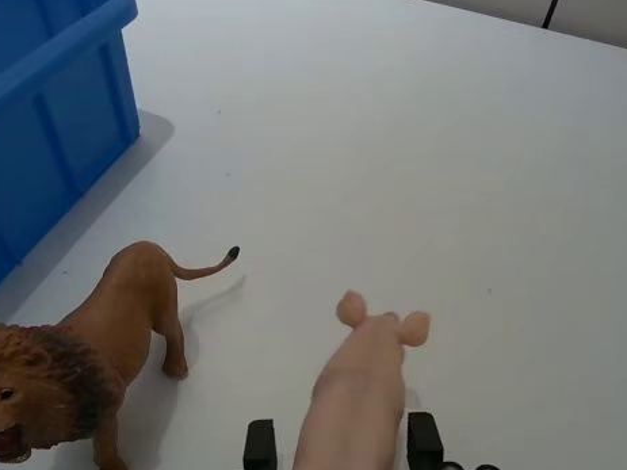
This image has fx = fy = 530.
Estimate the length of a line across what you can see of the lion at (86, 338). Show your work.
Actual size: about 7.6 cm
Endpoints: (12, 462), (146, 241)
Size in the image = sqrt((146 - 12)^2 + (462 - 241)^2) = 258 px
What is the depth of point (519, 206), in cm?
27.8
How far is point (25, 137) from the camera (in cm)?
20.3
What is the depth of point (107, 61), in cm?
23.7
